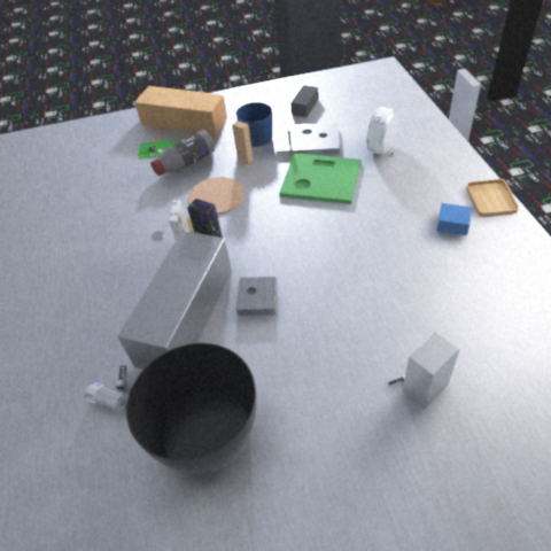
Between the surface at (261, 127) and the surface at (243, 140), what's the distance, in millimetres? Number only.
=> 63
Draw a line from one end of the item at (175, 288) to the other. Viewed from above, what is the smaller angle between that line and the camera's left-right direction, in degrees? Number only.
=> 72
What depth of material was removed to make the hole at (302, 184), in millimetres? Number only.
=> 7
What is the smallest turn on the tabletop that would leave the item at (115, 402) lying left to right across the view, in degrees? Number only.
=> 23
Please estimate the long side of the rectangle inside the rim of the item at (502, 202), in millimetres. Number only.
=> 81
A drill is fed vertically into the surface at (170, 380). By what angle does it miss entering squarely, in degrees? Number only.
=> 77
